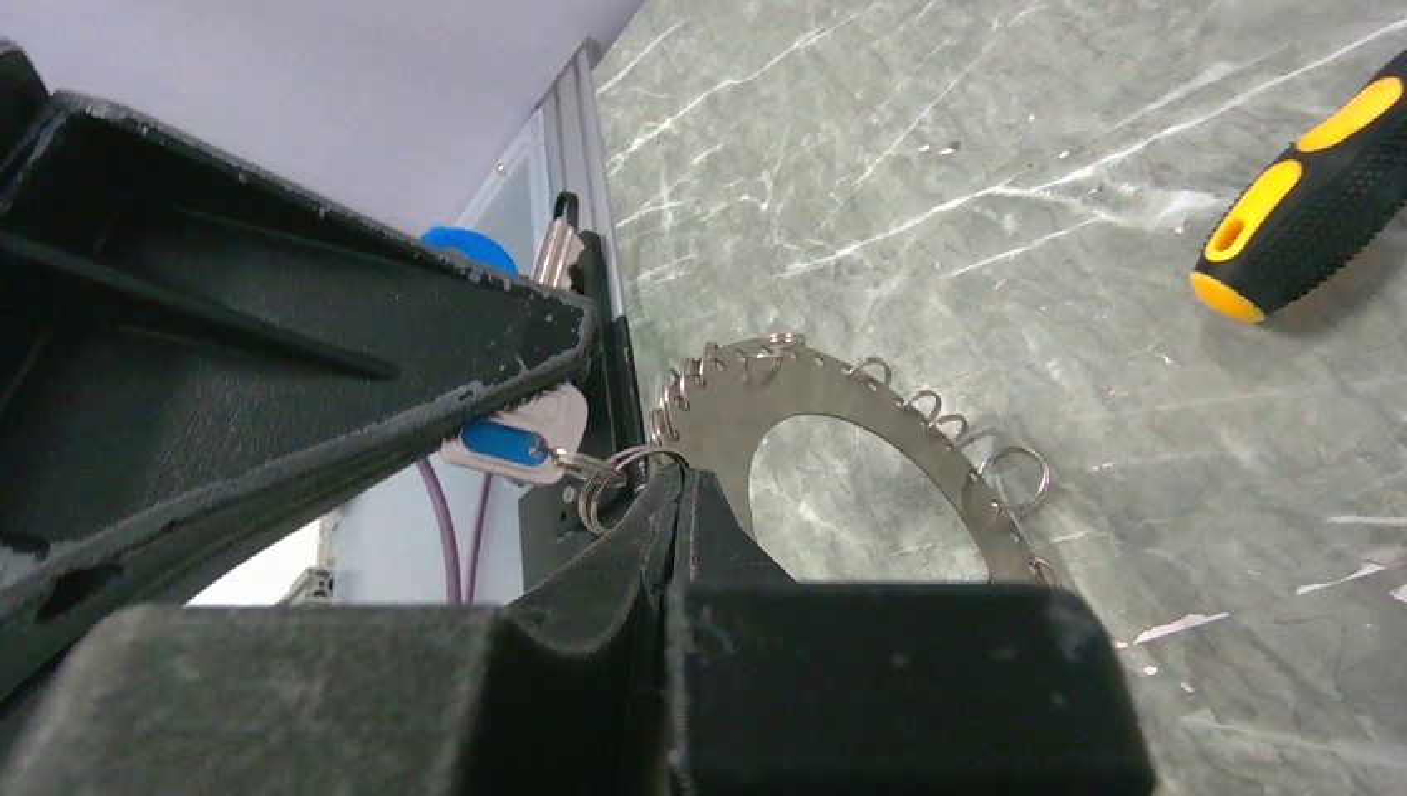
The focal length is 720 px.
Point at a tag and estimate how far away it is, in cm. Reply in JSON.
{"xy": [500, 446], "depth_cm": 12.4}
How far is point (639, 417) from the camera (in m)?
0.410
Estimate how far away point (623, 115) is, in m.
0.515
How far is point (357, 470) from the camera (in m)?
0.111
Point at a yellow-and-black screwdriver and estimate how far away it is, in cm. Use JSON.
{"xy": [1326, 198], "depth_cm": 17.1}
